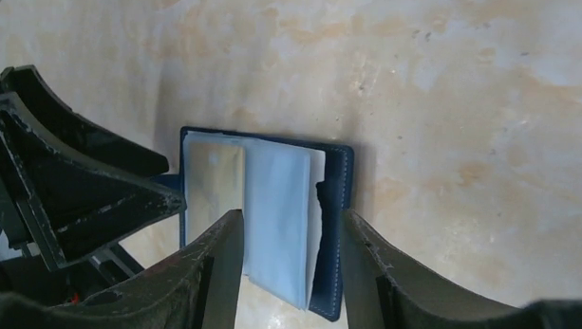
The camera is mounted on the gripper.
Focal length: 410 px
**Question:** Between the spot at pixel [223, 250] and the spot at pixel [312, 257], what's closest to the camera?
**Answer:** the spot at pixel [223, 250]

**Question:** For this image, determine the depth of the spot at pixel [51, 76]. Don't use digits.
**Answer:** four hundred forty-seven millimetres

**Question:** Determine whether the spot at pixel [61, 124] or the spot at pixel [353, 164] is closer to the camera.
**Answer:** the spot at pixel [353, 164]

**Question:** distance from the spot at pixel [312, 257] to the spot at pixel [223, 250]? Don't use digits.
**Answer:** one hundred thirty-eight millimetres

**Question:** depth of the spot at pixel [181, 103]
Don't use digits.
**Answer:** three hundred twenty-five millimetres

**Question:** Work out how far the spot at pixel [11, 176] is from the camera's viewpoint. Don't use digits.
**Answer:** two hundred twenty-five millimetres

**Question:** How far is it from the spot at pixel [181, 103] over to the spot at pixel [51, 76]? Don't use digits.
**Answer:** two hundred sixteen millimetres

